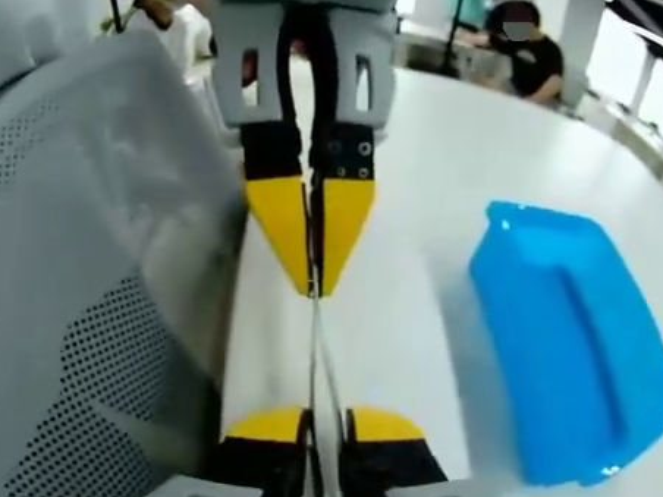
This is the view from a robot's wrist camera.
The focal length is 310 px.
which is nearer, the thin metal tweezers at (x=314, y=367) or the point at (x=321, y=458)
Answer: the point at (x=321, y=458)
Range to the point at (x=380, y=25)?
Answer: 4.4 in
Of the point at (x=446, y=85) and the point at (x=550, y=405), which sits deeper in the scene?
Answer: the point at (x=446, y=85)
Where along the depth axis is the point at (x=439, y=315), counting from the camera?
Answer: 7.0 in
